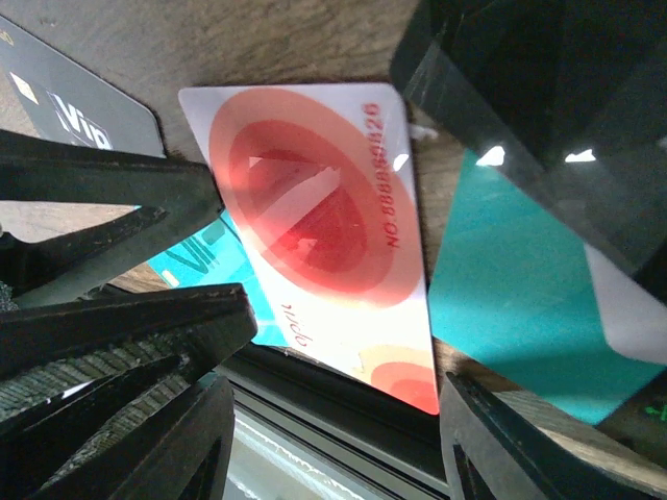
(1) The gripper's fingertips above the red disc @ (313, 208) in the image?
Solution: nope
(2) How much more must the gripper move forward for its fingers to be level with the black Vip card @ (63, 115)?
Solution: about 7.1 centimetres
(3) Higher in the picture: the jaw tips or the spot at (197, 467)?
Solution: the jaw tips
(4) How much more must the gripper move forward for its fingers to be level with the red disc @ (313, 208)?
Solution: about 0.9 centimetres
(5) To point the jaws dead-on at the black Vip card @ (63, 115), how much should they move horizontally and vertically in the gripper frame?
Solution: 9.4 centimetres to the left; 5.5 centimetres up
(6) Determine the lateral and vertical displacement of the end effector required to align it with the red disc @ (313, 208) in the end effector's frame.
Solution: 0.6 centimetres to the left; 4.3 centimetres up
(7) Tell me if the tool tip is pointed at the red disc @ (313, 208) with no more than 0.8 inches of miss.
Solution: nope
